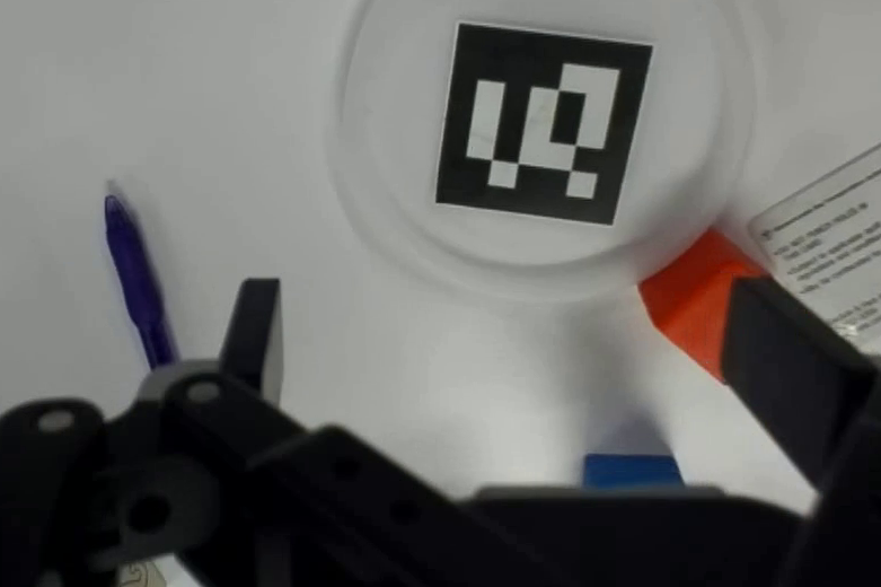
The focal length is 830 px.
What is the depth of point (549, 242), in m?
0.263
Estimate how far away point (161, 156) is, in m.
0.275
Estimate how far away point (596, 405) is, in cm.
27.6
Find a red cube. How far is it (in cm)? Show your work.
Position in the image: (696, 299)
Edge pixels: (672, 342), (745, 255)
Apparent size = sqrt((745 - 672)**2 + (342 - 255)**2) = 114 px
Real size ~ 3.4 cm
Distance = focal length * real size / apparent size = 830 * 3.4 / 114 = 24.8 cm
